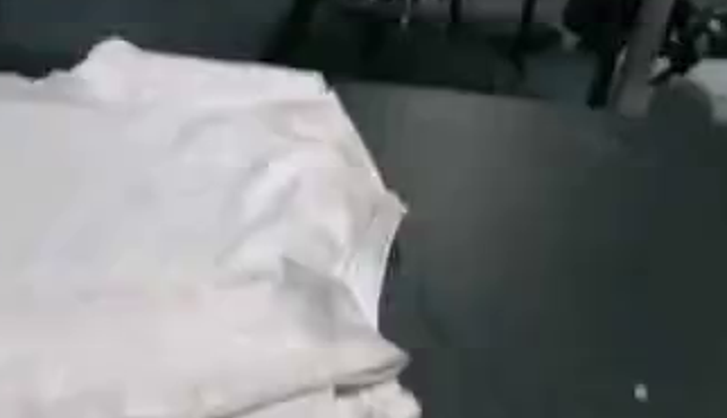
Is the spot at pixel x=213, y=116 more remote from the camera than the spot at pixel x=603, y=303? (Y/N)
Y
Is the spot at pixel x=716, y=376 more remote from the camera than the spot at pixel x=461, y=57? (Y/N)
N
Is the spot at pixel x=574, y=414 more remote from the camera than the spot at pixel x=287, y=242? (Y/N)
N
